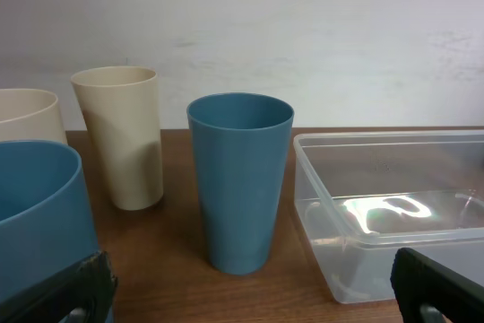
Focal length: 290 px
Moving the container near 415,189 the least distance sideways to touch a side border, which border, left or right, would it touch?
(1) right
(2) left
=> 1
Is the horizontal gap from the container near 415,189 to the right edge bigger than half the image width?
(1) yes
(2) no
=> 2
